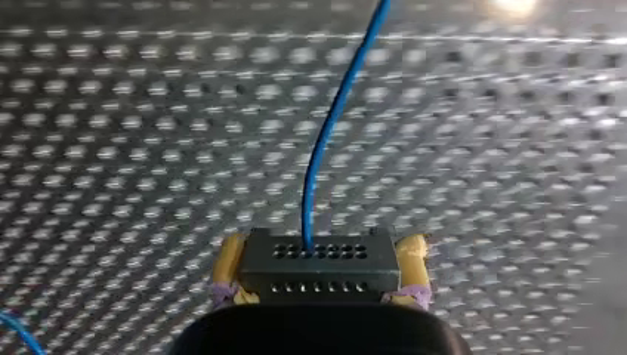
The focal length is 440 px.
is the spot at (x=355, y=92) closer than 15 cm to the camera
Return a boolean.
False
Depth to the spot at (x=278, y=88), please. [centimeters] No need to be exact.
24 cm.
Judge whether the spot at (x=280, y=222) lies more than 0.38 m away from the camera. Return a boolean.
False
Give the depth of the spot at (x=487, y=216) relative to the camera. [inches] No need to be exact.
11 in.
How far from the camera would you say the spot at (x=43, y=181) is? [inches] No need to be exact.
11 in.
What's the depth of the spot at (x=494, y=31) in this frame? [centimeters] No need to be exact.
23 cm.
